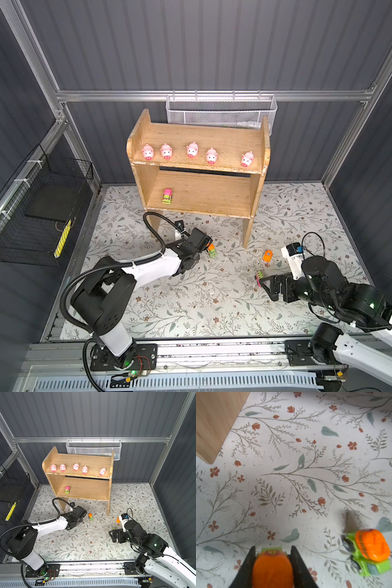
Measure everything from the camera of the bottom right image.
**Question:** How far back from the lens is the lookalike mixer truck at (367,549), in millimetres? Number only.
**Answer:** 137

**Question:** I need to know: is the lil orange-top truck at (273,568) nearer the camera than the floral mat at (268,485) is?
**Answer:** yep

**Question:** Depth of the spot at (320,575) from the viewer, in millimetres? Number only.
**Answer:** 151

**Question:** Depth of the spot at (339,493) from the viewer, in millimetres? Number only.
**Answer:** 185

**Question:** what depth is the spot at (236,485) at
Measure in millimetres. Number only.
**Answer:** 158

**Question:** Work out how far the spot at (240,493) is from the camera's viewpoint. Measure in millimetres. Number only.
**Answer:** 157

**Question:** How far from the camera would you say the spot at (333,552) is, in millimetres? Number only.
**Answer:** 161

